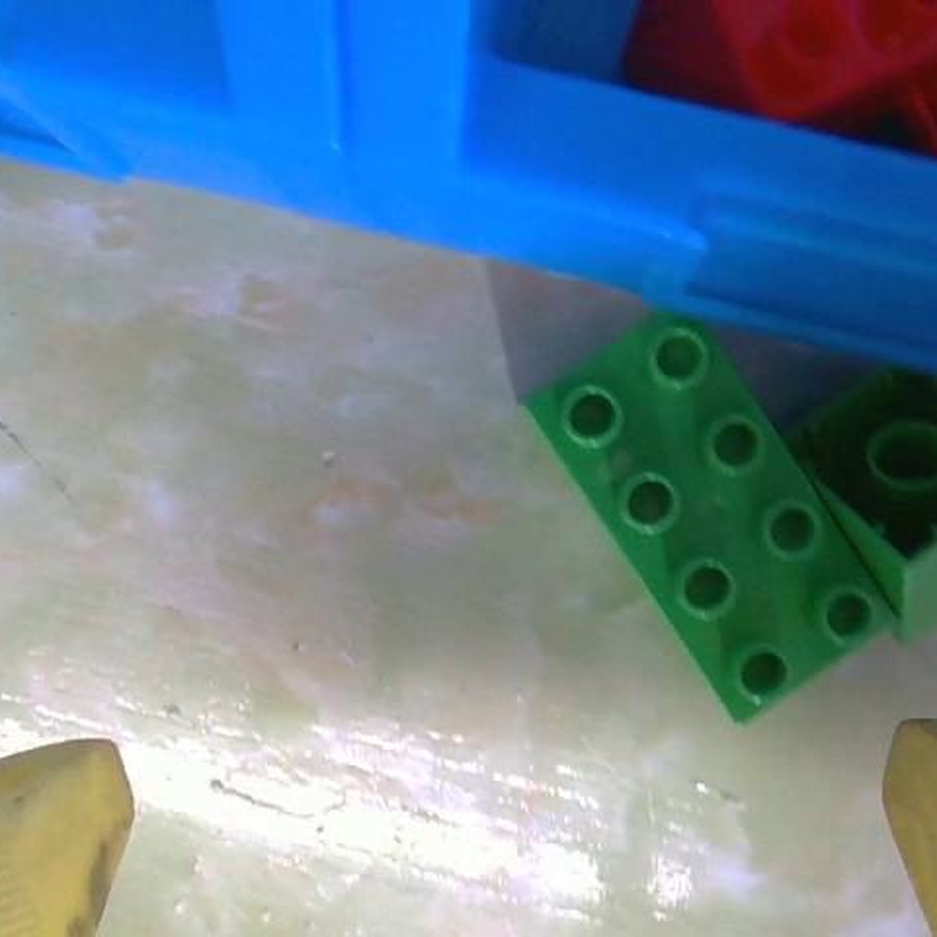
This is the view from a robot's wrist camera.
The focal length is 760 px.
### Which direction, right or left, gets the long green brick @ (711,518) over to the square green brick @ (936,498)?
right

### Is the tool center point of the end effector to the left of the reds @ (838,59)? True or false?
true

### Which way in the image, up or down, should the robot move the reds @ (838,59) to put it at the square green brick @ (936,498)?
down

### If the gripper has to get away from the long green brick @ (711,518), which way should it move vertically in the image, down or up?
down

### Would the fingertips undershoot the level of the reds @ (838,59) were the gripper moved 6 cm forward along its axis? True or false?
false

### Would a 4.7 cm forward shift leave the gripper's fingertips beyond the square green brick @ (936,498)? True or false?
true

